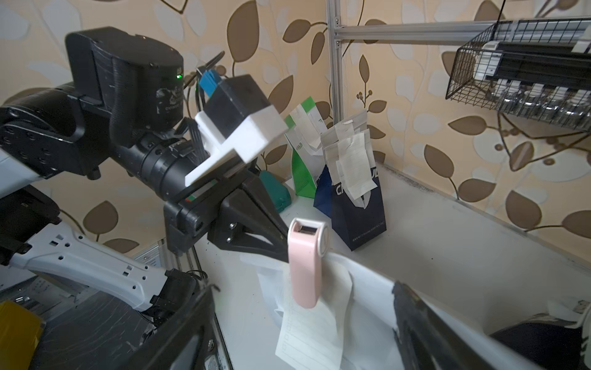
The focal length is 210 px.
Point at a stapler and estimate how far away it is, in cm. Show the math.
Position in the image: (305, 265)
Edges: (289, 263), (321, 264)
Size in the image = √((321 - 289)² + (264 - 263)²) = 32 px
True size ≈ 2.7 cm
Distance = focal length × true size / size in the image = 210 × 2.7 / 32 = 17.7 cm
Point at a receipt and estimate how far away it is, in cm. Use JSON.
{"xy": [310, 333], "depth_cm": 21.3}
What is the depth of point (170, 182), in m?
0.196
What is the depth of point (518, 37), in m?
0.364
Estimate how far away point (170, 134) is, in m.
0.218
